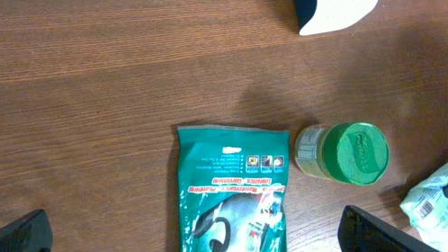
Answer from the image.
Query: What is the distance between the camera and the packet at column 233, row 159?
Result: roughly 13.4 in
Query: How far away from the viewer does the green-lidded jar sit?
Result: roughly 11.8 in
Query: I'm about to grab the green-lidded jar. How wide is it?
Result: roughly 2.4 in
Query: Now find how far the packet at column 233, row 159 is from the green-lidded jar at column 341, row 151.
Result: roughly 4.5 in
